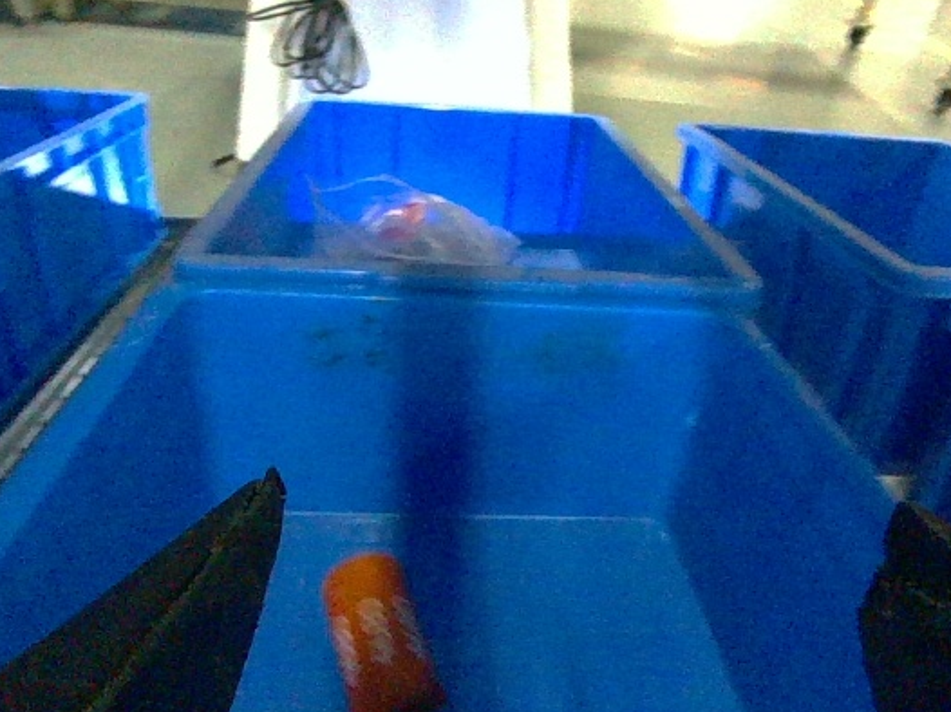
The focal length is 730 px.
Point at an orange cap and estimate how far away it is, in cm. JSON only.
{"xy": [380, 647], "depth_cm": 33.3}
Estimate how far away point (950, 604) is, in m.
0.082
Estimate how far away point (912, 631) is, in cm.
8.7
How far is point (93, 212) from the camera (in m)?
0.678
